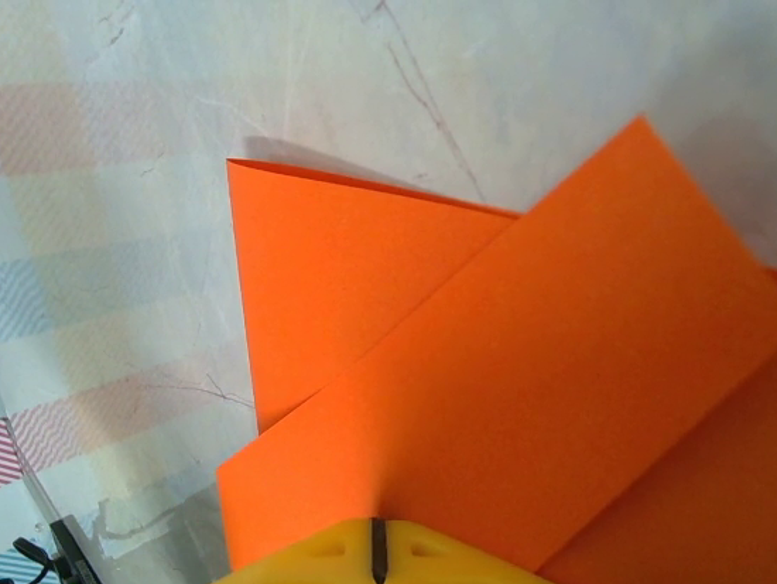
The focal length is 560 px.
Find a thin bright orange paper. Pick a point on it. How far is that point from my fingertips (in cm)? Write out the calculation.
Where the fingertips would meet: pixel (382, 550), depth ~ 9.3 cm
Thin bright orange paper: pixel (510, 409), depth ~ 6.6 cm
Ahead = object depth - fingertip depth = 6.6 - 9.3 = -2.7 cm
Right of the fingertips ~ 1.5 cm
Down from the fingertips ~ -2.7 cm
Total distance = sqrt(ahead**2 + right**2 + down**2) = sqrt((-2.7)**2 + 1.5**2 + (-2.7)**2) = 4.1 cm
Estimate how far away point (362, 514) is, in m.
0.095
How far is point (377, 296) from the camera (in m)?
0.076
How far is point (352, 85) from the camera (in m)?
0.070
